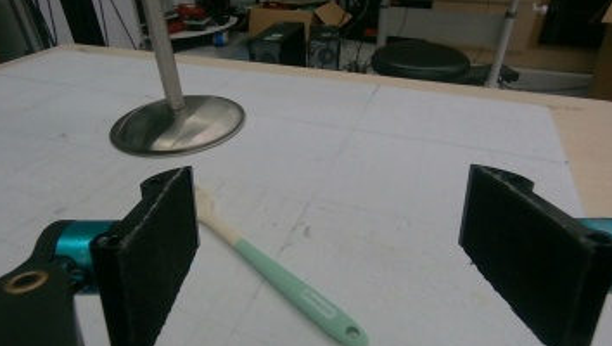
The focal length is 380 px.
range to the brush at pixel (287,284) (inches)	9
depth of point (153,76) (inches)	22
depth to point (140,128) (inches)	15
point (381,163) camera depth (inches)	14
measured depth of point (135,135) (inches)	15
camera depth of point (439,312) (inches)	9
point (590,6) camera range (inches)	81
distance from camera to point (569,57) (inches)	87
